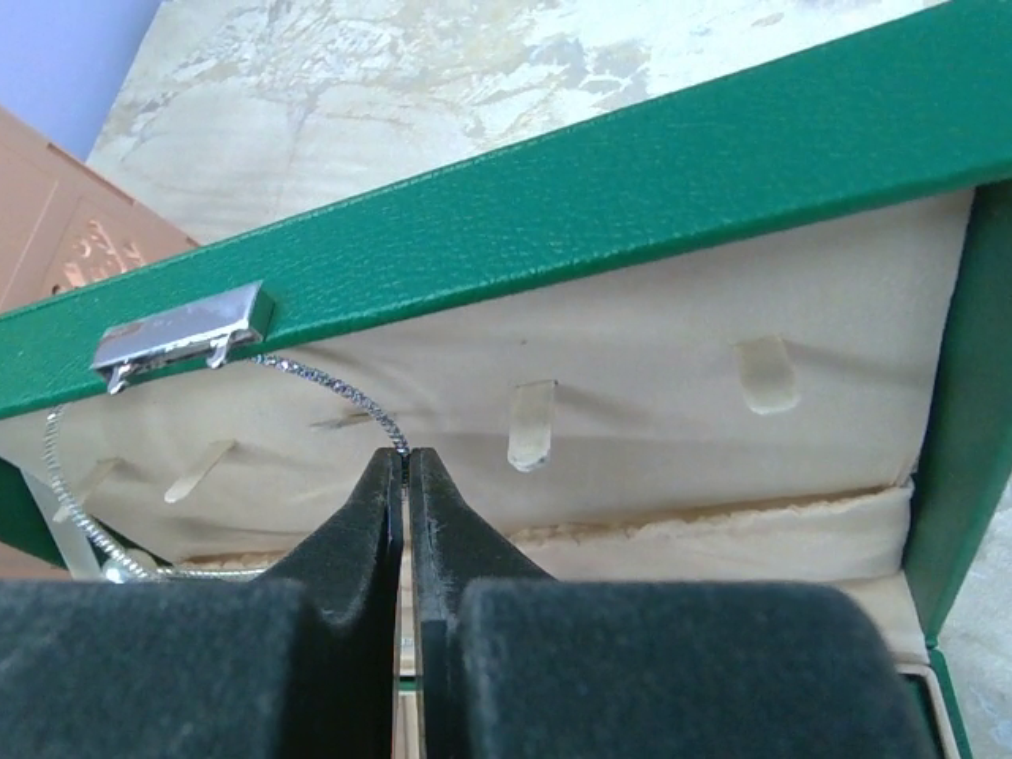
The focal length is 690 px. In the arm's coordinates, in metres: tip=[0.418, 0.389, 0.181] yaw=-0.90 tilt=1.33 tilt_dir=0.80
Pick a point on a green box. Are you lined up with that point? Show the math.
Green box: pixel (914, 111)
Where the gripper would land if lowered straight down: (405, 460)
Offset right in the picture ≈ 0.089 m
Offset up in the picture ≈ 0.011 m
Picture right, in the arm's axes = (cos(yaw), sin(yaw)) = (cos(-0.90), sin(-0.90)) = (0.622, -0.783)
Picture up, in the arm's axes = (-sin(yaw), cos(yaw)) = (0.783, 0.622)
Move = offset right × picture right + offset up × picture up = 0.089 × (0.622, -0.783) + 0.011 × (0.783, 0.622) = (0.064, -0.063) m
Target = tip + move = (0.418, 0.389) + (0.064, -0.063) = (0.482, 0.326) m
Distance to move = √(0.064² + (-0.063)²) = 0.090 m
Lined up (within 0.02 m)? 0.090 ≥ 0.02, so no
